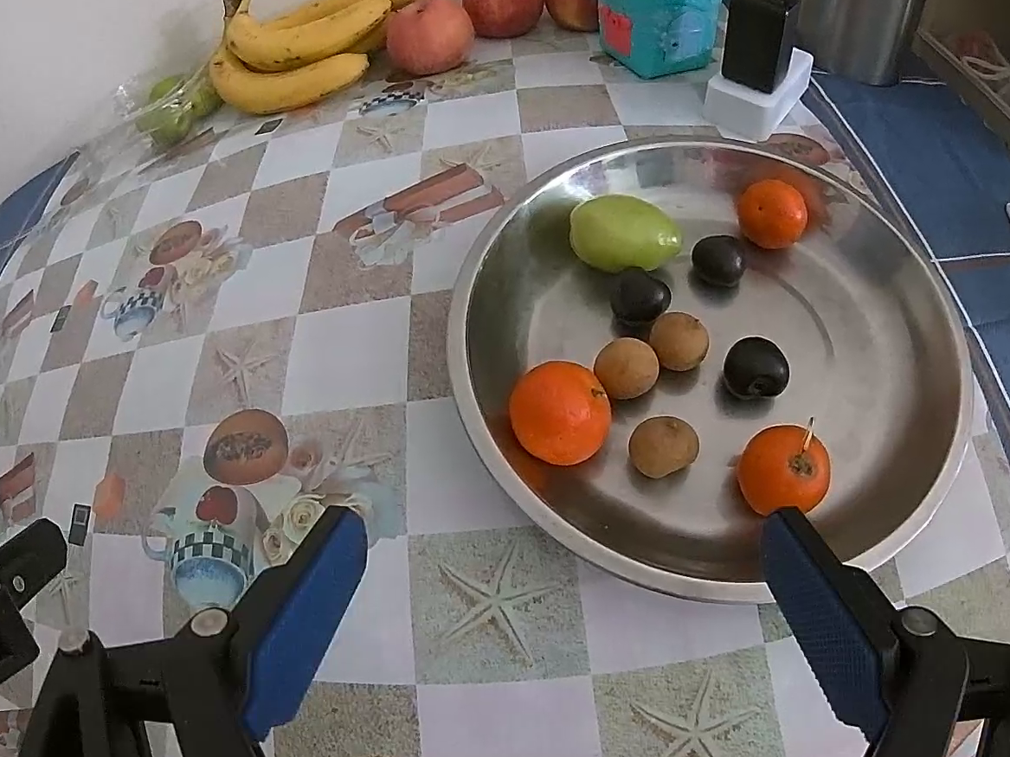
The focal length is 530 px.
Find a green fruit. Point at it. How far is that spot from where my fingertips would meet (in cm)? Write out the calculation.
Where the fingertips would meet: at (563, 513), depth ≈ 12.9 cm
Green fruit: at (616, 231), depth ≈ 23.6 cm
Forward = object depth - fingertip depth = 23.6 - 12.9 = 10.7 cm
Right of the fingertips ≈ 2.5 cm
Down from the fingertips ≈ -9.9 cm
Straight-line distance = √(forward² + right² + down²) = √(10.7² + 2.5² + (-9.9)²) = 14.8 cm
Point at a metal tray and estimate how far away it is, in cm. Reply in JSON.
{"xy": [862, 317], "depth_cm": 23.9}
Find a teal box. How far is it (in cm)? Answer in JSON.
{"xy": [659, 1], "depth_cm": 29.8}
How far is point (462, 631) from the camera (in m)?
0.183
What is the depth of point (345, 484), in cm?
21.6
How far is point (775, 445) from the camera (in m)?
0.183
